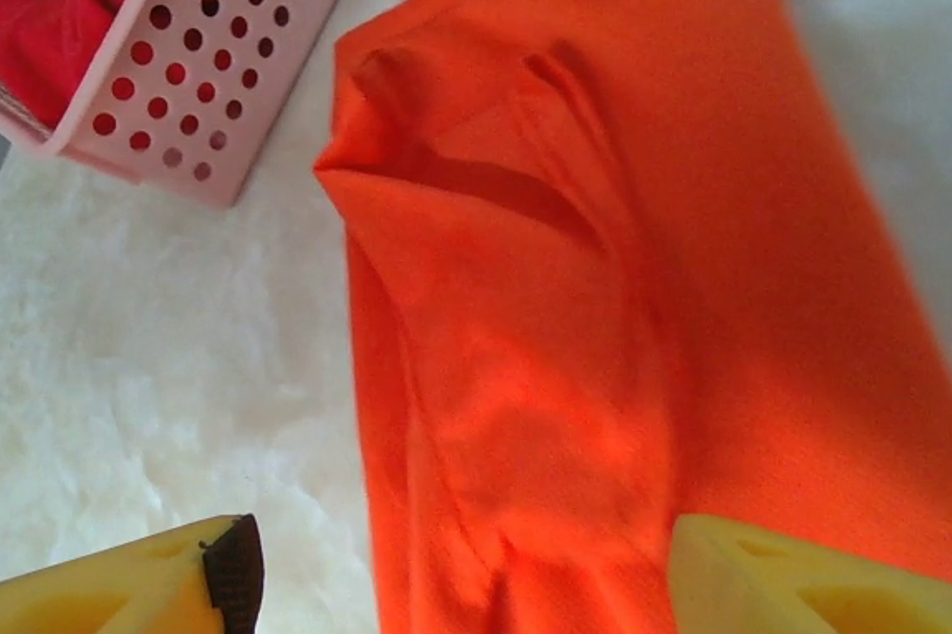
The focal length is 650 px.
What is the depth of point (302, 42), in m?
0.288
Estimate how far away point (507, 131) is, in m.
0.207
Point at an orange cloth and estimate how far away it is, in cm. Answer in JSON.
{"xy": [634, 307], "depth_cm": 16.5}
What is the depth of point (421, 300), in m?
0.211
